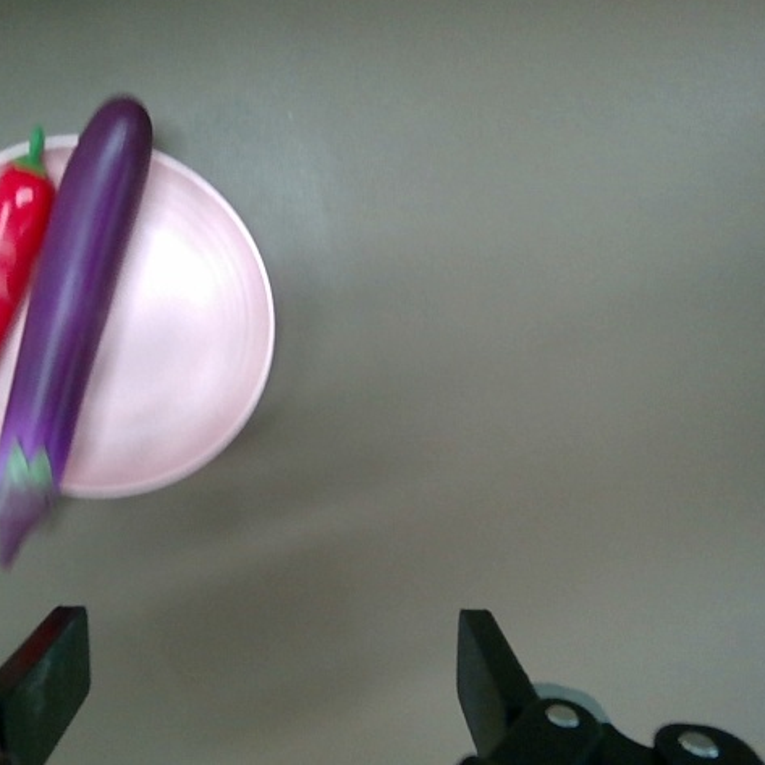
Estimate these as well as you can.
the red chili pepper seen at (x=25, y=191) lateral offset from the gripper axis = Left by 0.139 m.
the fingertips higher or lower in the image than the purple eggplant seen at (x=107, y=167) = Lower.
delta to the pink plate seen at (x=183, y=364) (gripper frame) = Left by 0.069 m; up by 0.055 m; forward by 0.219 m.
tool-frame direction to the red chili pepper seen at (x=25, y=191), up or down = Up.
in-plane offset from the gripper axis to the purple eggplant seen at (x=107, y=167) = Left by 0.093 m; up by 0.156 m.
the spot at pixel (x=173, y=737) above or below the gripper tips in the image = Below.
